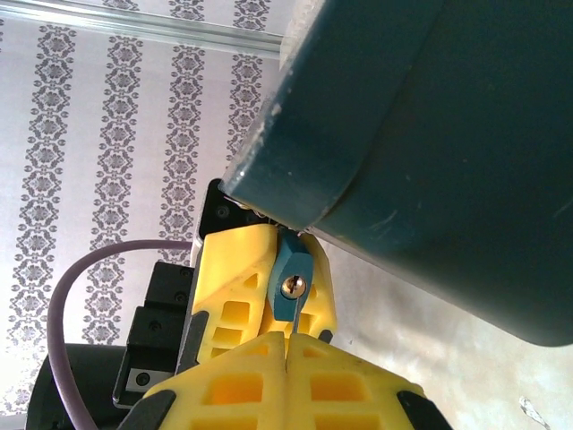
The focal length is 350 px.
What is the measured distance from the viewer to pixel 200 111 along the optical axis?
31.19 inches

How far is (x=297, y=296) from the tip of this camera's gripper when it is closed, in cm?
2.6

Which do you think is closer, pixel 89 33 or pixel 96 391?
pixel 96 391

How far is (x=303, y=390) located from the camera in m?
0.065

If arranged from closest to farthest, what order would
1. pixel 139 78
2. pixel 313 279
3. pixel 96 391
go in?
pixel 313 279
pixel 96 391
pixel 139 78

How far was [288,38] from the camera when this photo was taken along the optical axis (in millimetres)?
692

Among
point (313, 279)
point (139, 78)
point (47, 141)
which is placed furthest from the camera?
point (139, 78)

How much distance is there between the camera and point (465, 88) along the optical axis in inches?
2.15

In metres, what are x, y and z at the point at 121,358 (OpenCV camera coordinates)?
(-0.100, 0.085, 0.211)

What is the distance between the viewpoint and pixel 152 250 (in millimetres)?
748

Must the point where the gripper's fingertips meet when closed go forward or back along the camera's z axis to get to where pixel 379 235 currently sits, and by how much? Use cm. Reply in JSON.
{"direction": "back", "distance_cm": 3.2}

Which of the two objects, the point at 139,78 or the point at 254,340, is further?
the point at 139,78

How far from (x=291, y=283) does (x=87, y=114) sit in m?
0.793

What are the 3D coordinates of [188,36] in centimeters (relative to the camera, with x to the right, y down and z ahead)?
(-22.0, -40.9, 78.3)

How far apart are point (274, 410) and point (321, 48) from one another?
0.188 feet

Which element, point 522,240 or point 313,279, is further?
point 313,279

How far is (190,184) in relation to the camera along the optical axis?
775mm

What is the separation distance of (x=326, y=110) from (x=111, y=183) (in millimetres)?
787

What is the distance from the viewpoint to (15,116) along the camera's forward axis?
0.709 m

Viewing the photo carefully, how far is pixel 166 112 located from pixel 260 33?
27.9cm

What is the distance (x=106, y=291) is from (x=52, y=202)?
0.213 meters

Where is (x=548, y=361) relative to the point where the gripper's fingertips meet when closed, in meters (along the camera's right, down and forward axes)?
(0.094, 0.016, 0.032)

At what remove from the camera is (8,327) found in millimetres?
679

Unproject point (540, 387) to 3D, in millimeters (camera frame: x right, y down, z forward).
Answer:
(93, 62, 128)

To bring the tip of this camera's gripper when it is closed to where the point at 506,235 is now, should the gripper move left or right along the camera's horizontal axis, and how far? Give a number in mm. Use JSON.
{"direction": "right", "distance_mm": 37}

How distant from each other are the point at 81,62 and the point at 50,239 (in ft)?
1.249

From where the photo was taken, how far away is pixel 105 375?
0.658 ft
